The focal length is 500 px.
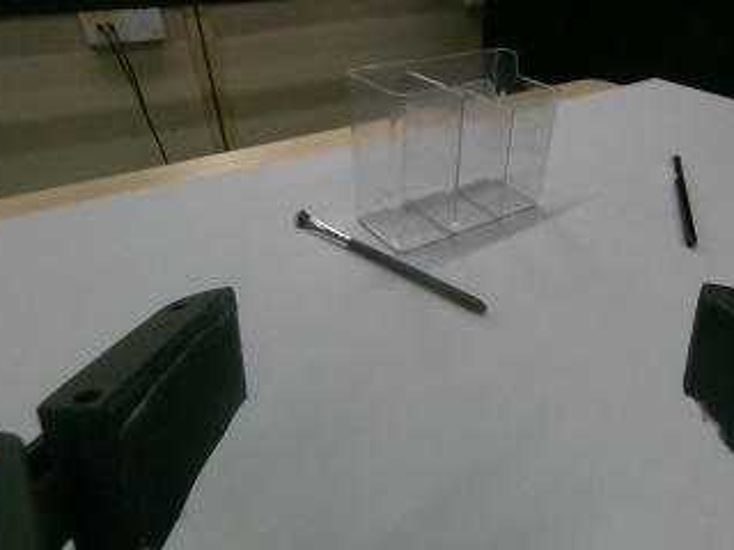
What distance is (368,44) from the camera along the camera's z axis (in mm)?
1590

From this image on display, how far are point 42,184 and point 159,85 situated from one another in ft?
1.237

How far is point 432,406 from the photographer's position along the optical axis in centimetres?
21.9

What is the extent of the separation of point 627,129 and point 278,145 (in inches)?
14.16

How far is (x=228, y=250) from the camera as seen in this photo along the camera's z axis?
1.074 feet

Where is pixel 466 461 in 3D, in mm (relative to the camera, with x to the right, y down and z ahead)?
(40, 75, 195)

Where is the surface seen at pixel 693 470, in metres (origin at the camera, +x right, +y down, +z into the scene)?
(0.130, 0.078, 0.184)

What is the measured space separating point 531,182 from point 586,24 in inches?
49.54

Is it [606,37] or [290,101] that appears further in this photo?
[290,101]

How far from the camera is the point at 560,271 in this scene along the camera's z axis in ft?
0.969

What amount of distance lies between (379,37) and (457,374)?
1.585 metres

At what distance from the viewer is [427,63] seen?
0.319 metres

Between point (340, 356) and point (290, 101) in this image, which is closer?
point (340, 356)

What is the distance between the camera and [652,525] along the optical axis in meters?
0.169

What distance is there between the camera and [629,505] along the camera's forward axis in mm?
176

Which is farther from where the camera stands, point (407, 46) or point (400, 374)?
point (407, 46)

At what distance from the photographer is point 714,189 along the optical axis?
374mm
